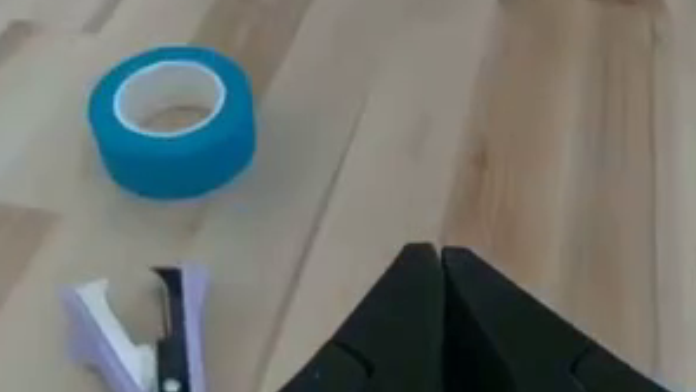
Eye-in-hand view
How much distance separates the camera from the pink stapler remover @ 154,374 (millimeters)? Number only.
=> 230
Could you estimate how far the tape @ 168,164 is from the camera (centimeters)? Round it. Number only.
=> 28
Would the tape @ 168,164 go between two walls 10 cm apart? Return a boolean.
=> true
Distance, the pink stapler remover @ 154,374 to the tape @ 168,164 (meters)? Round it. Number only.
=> 0.08
